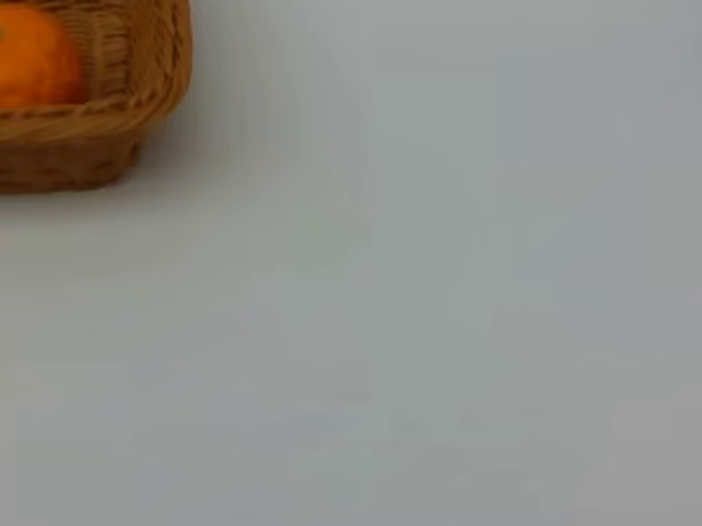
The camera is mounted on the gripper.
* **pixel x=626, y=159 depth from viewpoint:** 566 mm
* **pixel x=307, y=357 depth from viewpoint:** 469 mm
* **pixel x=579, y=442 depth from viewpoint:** 444 mm
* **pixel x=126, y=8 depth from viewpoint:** 622 mm
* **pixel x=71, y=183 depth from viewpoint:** 526 mm
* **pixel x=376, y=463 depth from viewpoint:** 433 mm
